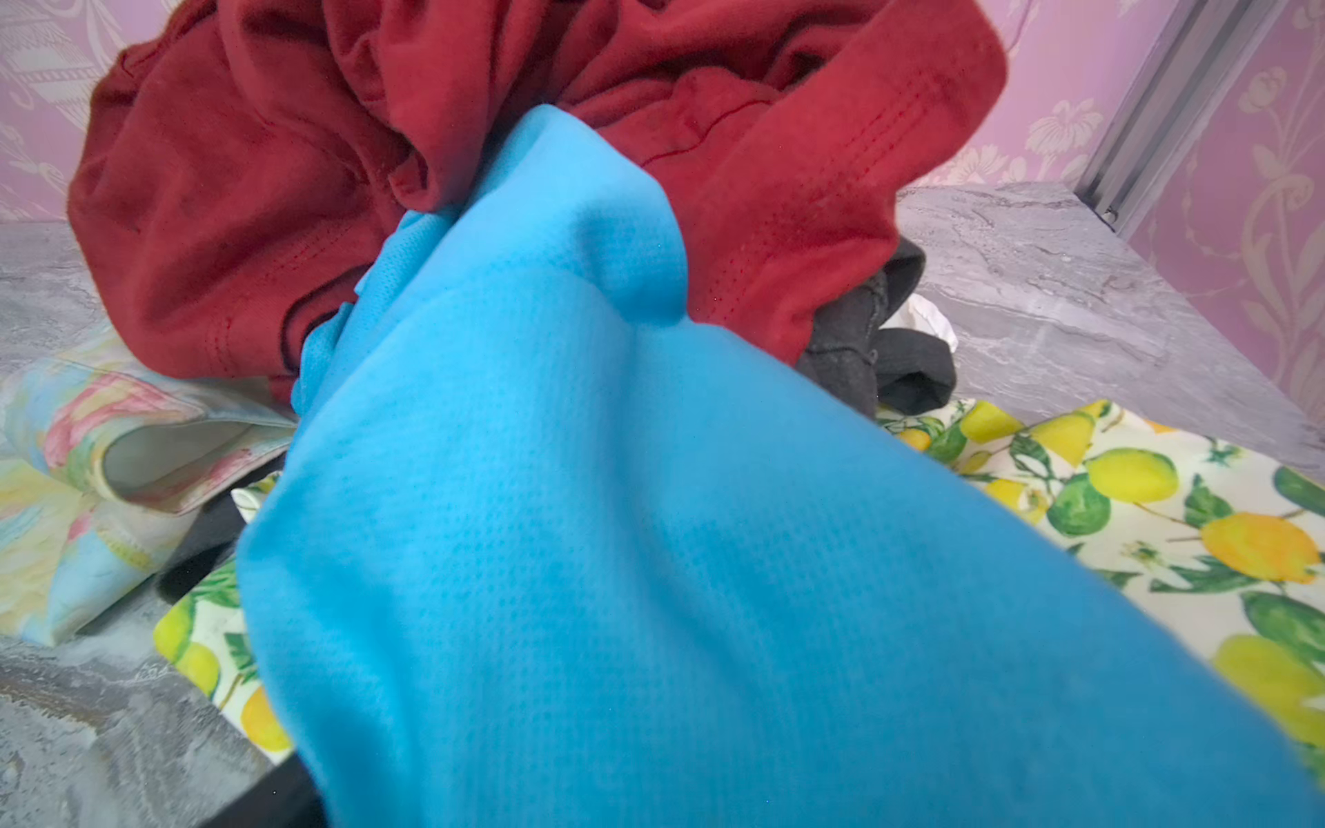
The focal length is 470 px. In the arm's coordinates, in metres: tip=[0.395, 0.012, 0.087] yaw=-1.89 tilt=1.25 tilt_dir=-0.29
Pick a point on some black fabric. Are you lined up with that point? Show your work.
Black fabric: at (913, 366)
Going straight down, the gripper lands at: (678, 750)
Offset right in the picture: about 0.089 m
Offset up in the picture: about 0.094 m
Picture right, in the arm's axes = (cos(yaw), sin(yaw)) = (cos(-1.89), sin(-1.89)) = (-0.314, -0.949)
Picture up, in the arm's axes = (-sin(yaw), cos(yaw)) = (0.949, -0.314)
Move = offset right * picture right + offset up * picture up = 0.089 * (-0.314, -0.949) + 0.094 * (0.949, -0.314) = (0.061, -0.114) m
New position = tip + move = (0.395, 0.012) + (0.061, -0.114) = (0.456, -0.102) m
Distance to move = sqrt(0.061^2 + (-0.114)^2) = 0.129 m
Lined up (within 0.02 m)? 0.129 >= 0.02, so no
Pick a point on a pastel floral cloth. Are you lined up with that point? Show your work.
Pastel floral cloth: at (121, 444)
Going straight down, the gripper lands at: (678, 750)
Offset right in the picture: about -0.174 m
Offset up in the picture: about 0.067 m
Picture right, in the arm's axes = (cos(yaw), sin(yaw)) = (cos(-1.89), sin(-1.89)) = (-0.314, -0.949)
Picture up, in the arm's axes = (-sin(yaw), cos(yaw)) = (0.949, -0.314)
Move = offset right * picture right + offset up * picture up = -0.174 * (-0.314, -0.949) + 0.067 * (0.949, -0.314) = (0.118, 0.144) m
New position = tip + move = (0.395, 0.012) + (0.118, 0.144) = (0.513, 0.156) m
Distance to move = sqrt(0.118^2 + 0.144^2) = 0.186 m
Lined up (within 0.02 m)? 0.186 >= 0.02, so no
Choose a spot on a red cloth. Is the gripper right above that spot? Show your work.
Red cloth: at (297, 119)
Going straight down, the gripper lands at: (678, 750)
Offset right in the picture: about -0.118 m
Offset up in the picture: about 0.142 m
Picture right, in the arm's axes = (cos(yaw), sin(yaw)) = (cos(-1.89), sin(-1.89)) = (-0.314, -0.949)
Picture up, in the arm's axes = (-sin(yaw), cos(yaw)) = (0.949, -0.314)
Move = offset right * picture right + offset up * picture up = -0.118 * (-0.314, -0.949) + 0.142 * (0.949, -0.314) = (0.172, 0.067) m
New position = tip + move = (0.395, 0.012) + (0.172, 0.067) = (0.567, 0.079) m
Distance to move = sqrt(0.172^2 + 0.067^2) = 0.185 m
Lined up (within 0.02 m)? 0.185 >= 0.02, so no
